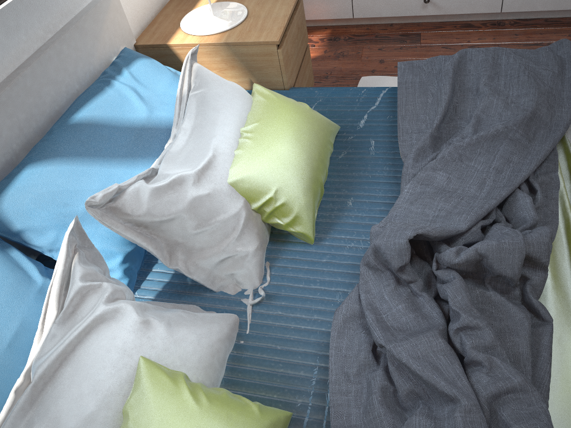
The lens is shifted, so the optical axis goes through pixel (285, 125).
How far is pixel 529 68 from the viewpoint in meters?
1.54

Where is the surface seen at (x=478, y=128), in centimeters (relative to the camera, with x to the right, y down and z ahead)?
(54, 1, 136)

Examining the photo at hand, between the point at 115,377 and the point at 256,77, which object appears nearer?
the point at 115,377

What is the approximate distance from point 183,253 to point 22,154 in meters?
0.57

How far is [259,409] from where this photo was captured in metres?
0.93

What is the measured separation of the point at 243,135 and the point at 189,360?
0.60 metres

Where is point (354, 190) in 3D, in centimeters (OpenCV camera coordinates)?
(20, 19, 144)

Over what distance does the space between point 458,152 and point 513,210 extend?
21 centimetres

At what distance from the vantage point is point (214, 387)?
102 cm

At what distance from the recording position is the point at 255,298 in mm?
1208

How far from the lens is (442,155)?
4.19 feet

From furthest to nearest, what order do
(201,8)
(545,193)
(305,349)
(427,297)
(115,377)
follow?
(201,8), (545,193), (305,349), (427,297), (115,377)

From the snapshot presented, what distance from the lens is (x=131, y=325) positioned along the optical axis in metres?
0.98

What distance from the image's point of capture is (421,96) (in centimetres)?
157

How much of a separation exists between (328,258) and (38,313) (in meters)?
0.69

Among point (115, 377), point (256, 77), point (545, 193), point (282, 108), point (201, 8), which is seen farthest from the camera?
point (201, 8)

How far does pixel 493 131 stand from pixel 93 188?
3.55ft

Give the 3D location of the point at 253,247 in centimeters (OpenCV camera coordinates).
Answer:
(-8, 31, 125)

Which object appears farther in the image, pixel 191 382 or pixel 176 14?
pixel 176 14

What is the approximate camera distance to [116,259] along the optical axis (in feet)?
4.12

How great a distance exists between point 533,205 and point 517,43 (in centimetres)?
155

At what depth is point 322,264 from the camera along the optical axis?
125cm

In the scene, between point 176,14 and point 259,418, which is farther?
point 176,14
